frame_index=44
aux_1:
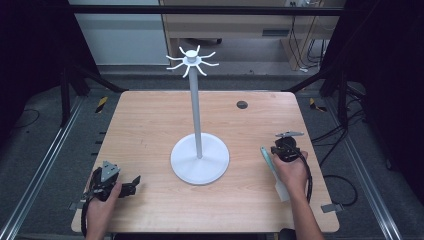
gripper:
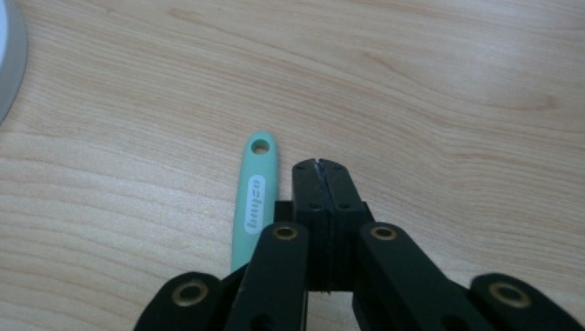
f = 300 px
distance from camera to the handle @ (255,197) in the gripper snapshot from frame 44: 12.2 cm
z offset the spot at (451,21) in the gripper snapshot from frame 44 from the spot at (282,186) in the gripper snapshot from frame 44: 4.1 cm
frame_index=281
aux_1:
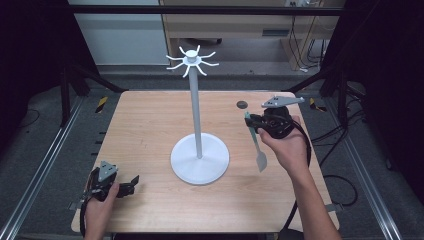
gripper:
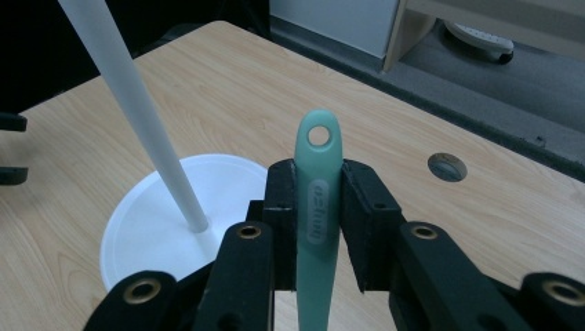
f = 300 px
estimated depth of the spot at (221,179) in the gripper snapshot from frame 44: 13.4 cm
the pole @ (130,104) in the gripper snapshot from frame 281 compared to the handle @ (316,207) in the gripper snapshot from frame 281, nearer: the handle
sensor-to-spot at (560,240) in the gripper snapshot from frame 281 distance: 32.9 cm
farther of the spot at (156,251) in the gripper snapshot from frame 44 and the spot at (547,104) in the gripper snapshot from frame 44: the spot at (547,104) in the gripper snapshot from frame 44
